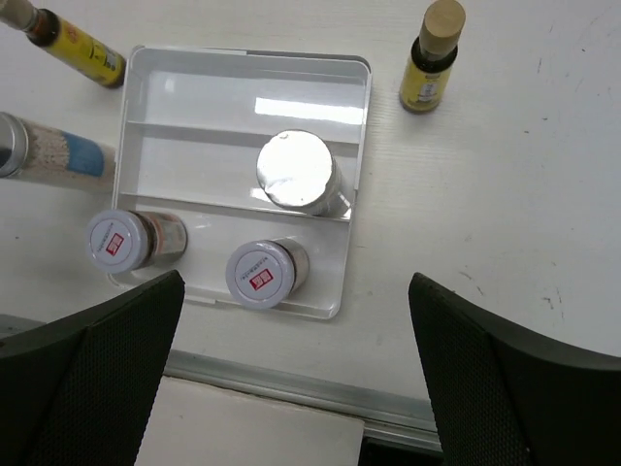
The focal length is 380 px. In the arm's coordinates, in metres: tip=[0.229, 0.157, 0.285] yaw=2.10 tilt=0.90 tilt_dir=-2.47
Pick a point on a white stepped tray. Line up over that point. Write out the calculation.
White stepped tray: pixel (195, 97)
Going straight down, the gripper lands at: (349, 255)
Error right in the picture: about -0.181 m
Error up in the picture: about 0.182 m
Picture right, in the arm's axes = (cos(yaw), sin(yaw)) = (cos(2.10), sin(2.10)) = (-0.505, 0.863)
Picture up, in the arm's axes = (-sin(yaw), cos(yaw)) = (-0.863, -0.505)
Move = error right * picture right + error up * picture up = -0.181 * (-0.505, 0.863) + 0.182 * (-0.863, -0.505) = (-0.066, -0.248) m
Goal = tip + move = (0.229, 0.157) + (-0.066, -0.248) = (0.163, -0.091) m
Distance to move = sqrt((-0.066)^2 + (-0.248)^2) = 0.257 m
Lined up to begin with (within 0.02 m)? 0.257 >= 0.02, so no
